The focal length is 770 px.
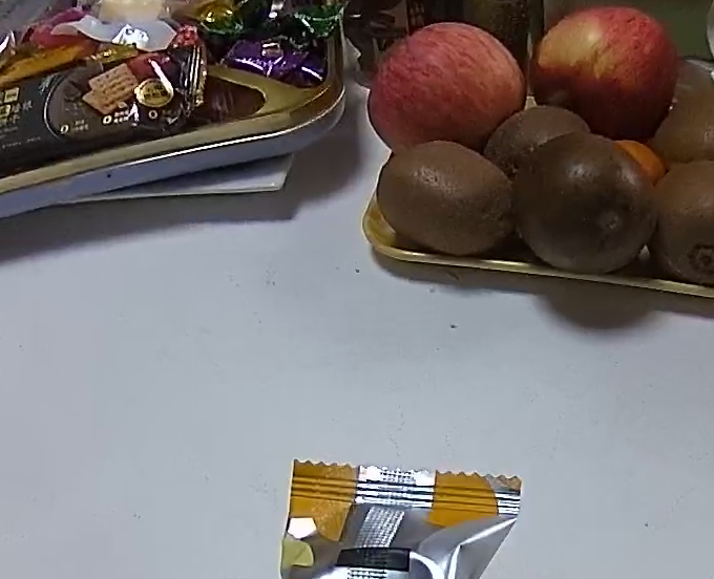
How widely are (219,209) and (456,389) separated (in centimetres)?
18.4

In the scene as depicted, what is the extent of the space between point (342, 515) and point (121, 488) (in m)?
0.186

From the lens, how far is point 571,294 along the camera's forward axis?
13.72 inches

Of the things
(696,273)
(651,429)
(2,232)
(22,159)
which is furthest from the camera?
(2,232)

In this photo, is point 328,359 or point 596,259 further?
point 328,359

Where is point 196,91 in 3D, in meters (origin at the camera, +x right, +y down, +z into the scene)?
(-0.085, -0.109, 0.408)

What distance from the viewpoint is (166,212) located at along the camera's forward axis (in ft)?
1.438

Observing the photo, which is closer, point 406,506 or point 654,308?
point 406,506

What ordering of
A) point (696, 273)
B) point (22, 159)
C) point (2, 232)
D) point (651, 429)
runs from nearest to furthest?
point (651, 429), point (696, 273), point (22, 159), point (2, 232)

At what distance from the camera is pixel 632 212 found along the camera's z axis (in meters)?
0.296

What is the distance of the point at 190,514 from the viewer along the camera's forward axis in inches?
11.48

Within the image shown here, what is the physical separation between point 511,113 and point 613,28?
69mm

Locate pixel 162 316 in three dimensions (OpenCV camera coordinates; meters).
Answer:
(-0.095, 0.011, 0.377)

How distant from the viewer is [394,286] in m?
0.366

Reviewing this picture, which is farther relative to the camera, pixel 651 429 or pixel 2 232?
pixel 2 232

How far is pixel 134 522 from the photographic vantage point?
0.959 feet

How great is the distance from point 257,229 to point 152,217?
6.9cm

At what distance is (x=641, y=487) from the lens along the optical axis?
0.272 meters

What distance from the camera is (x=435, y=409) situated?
0.312 m

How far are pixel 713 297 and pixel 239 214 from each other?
0.247 metres

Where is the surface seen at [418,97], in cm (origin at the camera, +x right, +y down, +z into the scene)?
(2.9, -9.3, 37.0)

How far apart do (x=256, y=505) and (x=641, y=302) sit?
0.625 ft

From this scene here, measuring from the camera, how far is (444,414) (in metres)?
0.309
